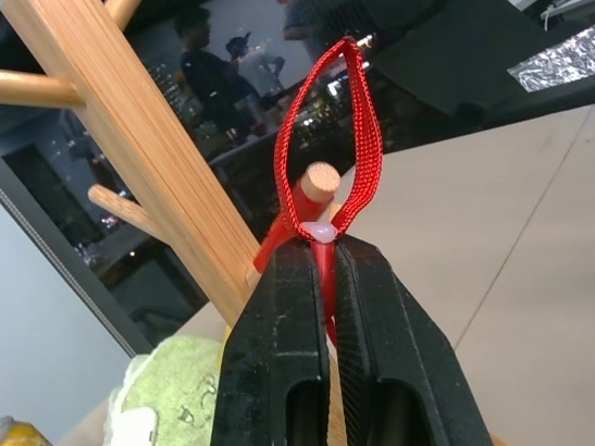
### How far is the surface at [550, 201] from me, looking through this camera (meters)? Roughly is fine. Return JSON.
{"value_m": 0.41}

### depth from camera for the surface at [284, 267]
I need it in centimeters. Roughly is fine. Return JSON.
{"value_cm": 8}

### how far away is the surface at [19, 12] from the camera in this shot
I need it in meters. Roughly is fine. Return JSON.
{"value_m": 0.12}

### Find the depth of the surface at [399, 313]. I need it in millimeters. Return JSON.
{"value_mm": 70}

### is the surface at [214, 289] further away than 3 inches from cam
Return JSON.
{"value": true}

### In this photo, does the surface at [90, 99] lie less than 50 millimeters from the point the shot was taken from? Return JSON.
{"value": false}

